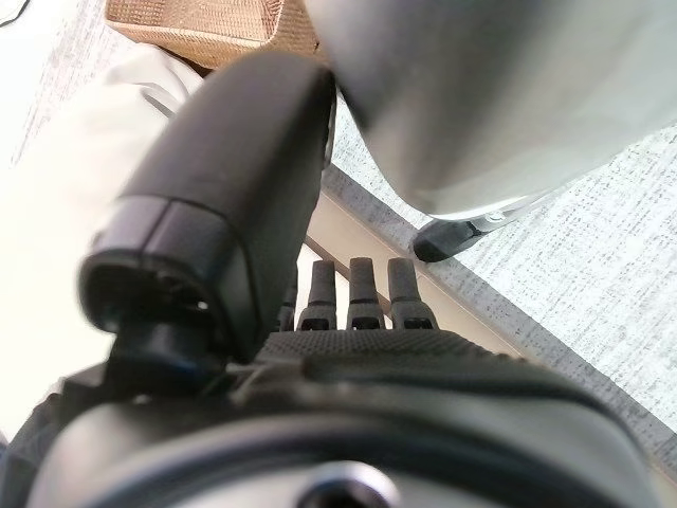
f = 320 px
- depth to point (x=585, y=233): 58.4 centimetres
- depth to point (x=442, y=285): 66.9 centimetres
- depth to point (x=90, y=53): 126.7 centimetres
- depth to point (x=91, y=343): 35.3 centimetres
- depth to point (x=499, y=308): 63.6 centimetres
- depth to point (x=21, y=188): 42.5 centimetres
